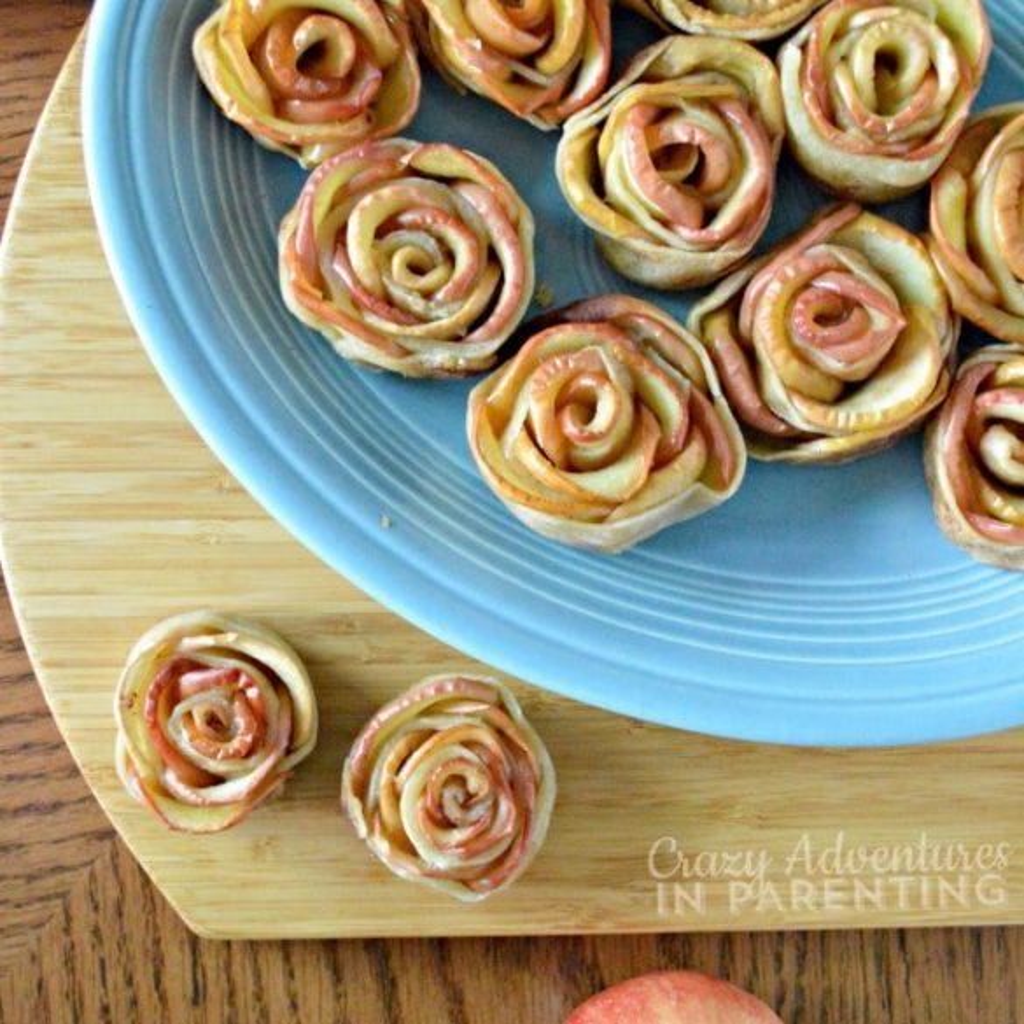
Question: need width of the golden brown pastry crust located at (604, 426)
(Unit: metres)
Answer: 0.067 m

